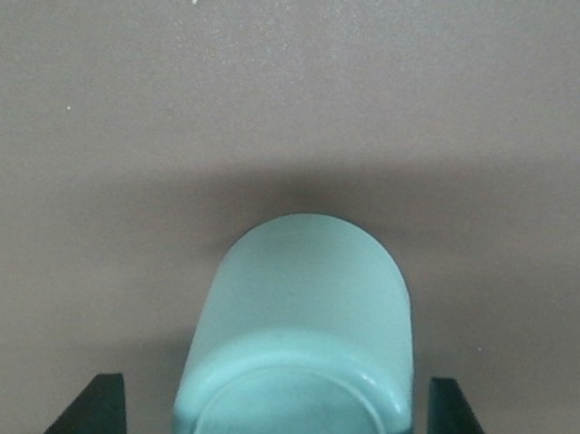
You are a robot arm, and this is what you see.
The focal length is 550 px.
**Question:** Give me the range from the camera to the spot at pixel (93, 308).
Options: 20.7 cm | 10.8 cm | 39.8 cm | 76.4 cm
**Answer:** 20.7 cm

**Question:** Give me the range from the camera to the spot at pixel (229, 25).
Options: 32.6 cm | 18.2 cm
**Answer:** 18.2 cm

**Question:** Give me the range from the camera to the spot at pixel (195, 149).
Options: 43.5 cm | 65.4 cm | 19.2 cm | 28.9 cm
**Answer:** 19.2 cm

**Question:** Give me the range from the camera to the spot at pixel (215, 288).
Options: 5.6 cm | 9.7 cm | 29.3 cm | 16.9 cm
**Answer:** 16.9 cm

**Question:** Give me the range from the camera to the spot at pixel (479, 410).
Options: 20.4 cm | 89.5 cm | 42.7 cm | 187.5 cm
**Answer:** 20.4 cm

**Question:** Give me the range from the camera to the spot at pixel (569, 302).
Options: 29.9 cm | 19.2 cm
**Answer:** 19.2 cm

